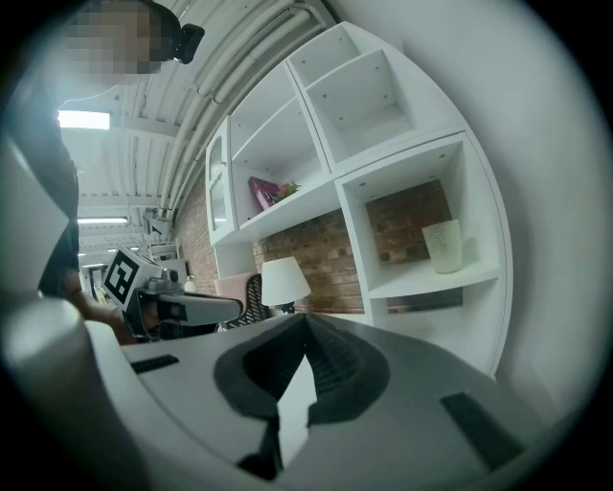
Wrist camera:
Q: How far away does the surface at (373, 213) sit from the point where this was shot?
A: 533 millimetres.
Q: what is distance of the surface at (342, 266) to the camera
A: 621 millimetres.
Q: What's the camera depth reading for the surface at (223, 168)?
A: 549 millimetres.
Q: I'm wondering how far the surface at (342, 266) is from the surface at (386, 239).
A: 217 millimetres.
